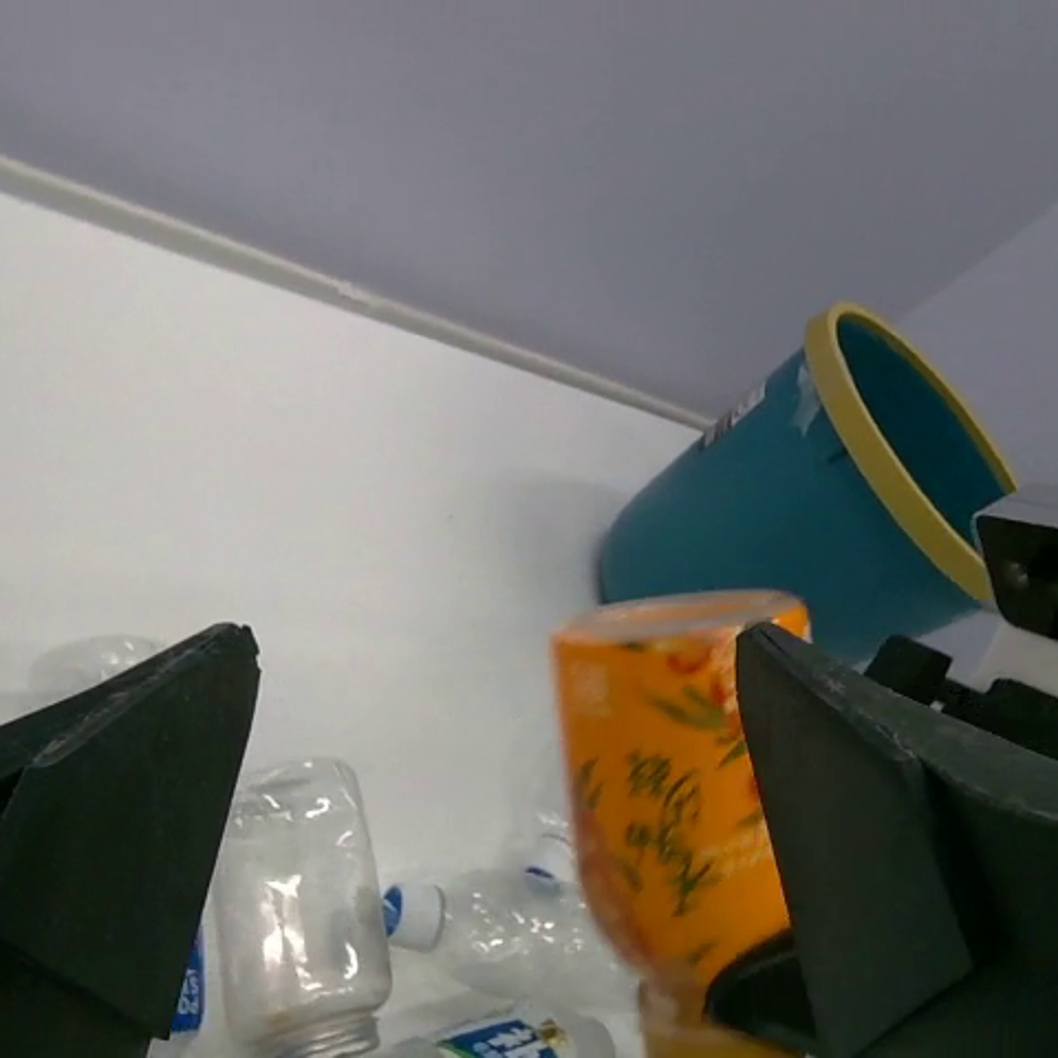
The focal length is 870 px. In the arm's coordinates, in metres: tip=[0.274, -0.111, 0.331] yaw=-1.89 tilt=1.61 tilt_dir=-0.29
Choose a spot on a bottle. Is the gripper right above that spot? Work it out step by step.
Bottle: at (307, 970)
Going straight down, the gripper lands at: (35, 1011)
Error right in the picture: about 0.091 m
Error up in the picture: about 0.020 m
Picture right, in the arm's axes = (cos(yaw), sin(yaw)) = (cos(-1.89), sin(-1.89)) = (-0.314, -0.949)
Picture up, in the arm's axes = (-sin(yaw), cos(yaw)) = (0.949, -0.314)
Move = error right * picture right + error up * picture up = 0.091 * (-0.314, -0.949) + 0.020 * (0.949, -0.314) = (-0.010, -0.093) m
New position = tip + move = (0.274, -0.111) + (-0.010, -0.093) = (0.264, -0.204) m
Distance to move = sqrt((-0.010)^2 + (-0.093)^2) = 0.094 m
Lined up (within 0.02 m)? 0.094 >= 0.02, so no
